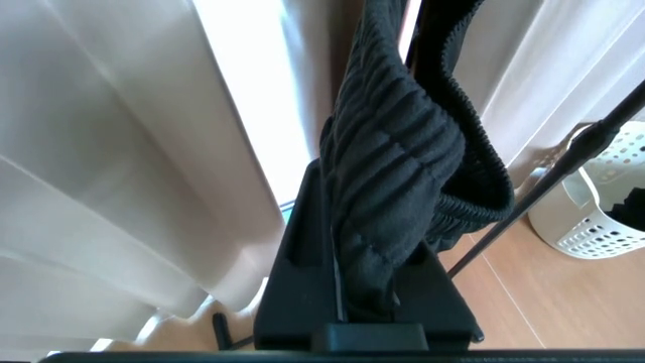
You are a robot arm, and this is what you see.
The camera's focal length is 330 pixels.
The depth at the point at (215, 279) is 0.907 meters.
The depth at the point at (293, 64) is 0.484 meters.
The depth at the point at (579, 51) is 0.660 meters.
The depth at the point at (89, 316) is 0.901 meters.
The depth at the point at (152, 319) is 1.114 meters.
The depth at the point at (233, 324) is 1.123 meters.
Relative to the camera, the point at (308, 36) sits at a depth of 0.456 meters.
The estimated distance from the point at (89, 316) to the point at (233, 324) is 0.424 meters.
